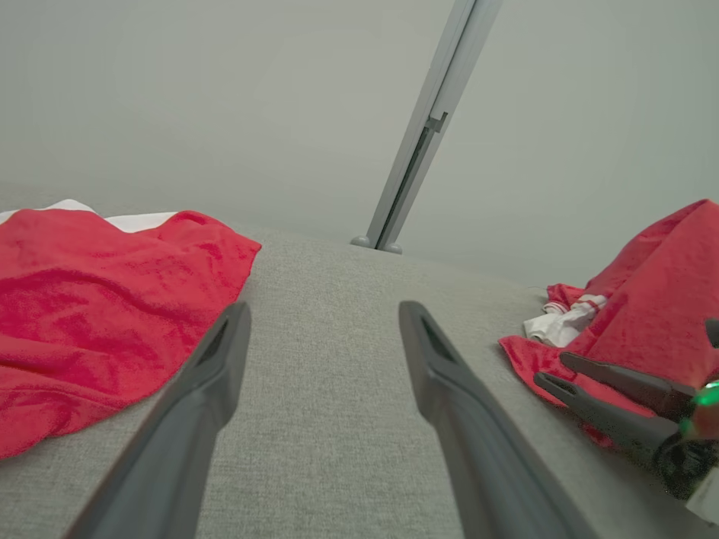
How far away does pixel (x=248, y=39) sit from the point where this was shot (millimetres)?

Roughly 557 mm.

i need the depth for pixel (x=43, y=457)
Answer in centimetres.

Roughly 13.5 cm.

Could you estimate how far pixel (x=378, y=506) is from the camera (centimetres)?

Roughly 16.8 cm.

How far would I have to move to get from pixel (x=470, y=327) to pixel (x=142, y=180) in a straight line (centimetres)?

Roughly 59.9 cm.

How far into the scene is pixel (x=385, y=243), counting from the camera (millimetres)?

Roughly 785 mm.

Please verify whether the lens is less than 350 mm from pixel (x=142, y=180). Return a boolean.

False

